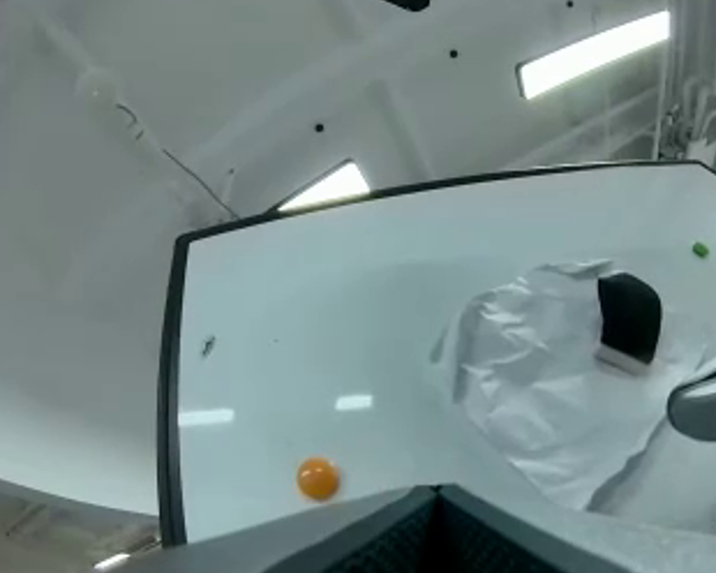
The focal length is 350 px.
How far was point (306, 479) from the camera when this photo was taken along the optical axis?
0.772 feet

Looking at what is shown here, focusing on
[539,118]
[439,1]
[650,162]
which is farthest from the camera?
[539,118]

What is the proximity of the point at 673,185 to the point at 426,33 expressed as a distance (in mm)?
2159

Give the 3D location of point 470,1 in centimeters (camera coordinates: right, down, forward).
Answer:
(68.6, -198.7, 194.7)

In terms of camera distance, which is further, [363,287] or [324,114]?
[324,114]

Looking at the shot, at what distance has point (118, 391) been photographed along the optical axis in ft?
10.111

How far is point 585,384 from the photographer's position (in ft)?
0.867

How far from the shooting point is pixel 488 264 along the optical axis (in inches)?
15.50

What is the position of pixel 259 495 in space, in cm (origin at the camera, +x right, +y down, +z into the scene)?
(-7.8, 15.5, 23.9)

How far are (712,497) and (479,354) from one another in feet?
0.793

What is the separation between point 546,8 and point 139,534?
18.460 ft

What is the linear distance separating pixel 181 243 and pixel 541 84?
1.953 m

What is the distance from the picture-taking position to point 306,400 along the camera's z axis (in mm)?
292

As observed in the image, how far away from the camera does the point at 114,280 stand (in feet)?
8.407

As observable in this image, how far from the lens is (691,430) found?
0.115m

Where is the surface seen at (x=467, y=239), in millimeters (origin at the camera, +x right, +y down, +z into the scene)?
(141, -63, 434)

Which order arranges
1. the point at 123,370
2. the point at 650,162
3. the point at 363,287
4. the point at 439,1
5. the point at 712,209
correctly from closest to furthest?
the point at 363,287
the point at 712,209
the point at 650,162
the point at 439,1
the point at 123,370

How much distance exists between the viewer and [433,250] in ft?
1.378

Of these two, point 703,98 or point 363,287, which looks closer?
point 363,287

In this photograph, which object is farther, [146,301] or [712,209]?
[146,301]

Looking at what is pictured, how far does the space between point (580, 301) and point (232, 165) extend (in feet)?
8.161

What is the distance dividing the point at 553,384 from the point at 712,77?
371.6 centimetres

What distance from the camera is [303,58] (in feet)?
6.713
